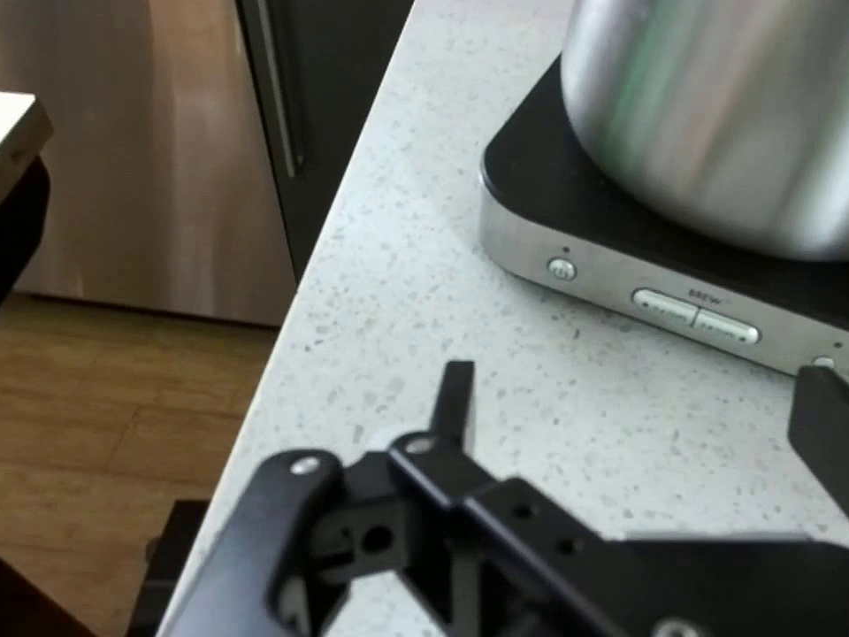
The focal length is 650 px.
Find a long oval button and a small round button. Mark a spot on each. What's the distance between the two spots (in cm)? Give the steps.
Long oval button: at (716, 324), depth ≈ 20.4 cm
Small round button: at (560, 266), depth ≈ 21.3 cm
Difference in the image plane ≈ 5.2 cm
Depth difference = 21.3 − 20.4 = 0.9 cm
Straight-line distance = √(difference in the image plane² + depth difference²) = √(5.2² + 0.9²) = 5.3 cm
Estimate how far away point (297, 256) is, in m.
1.061
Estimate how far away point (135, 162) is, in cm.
93.1
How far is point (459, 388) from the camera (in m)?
0.140
